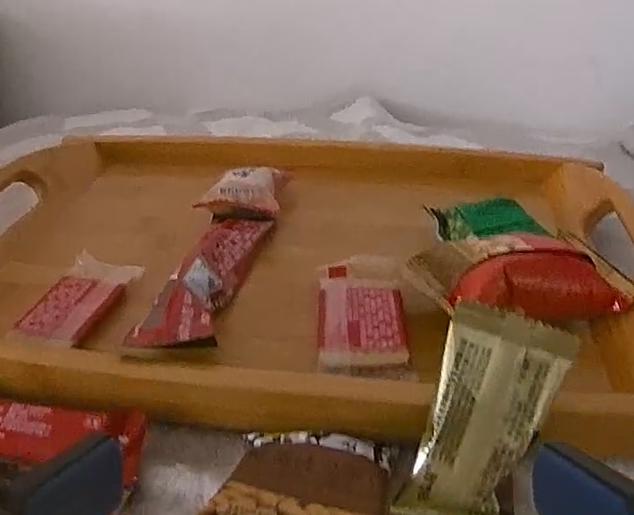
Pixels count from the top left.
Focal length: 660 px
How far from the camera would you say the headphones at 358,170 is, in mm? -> No headphones in view.
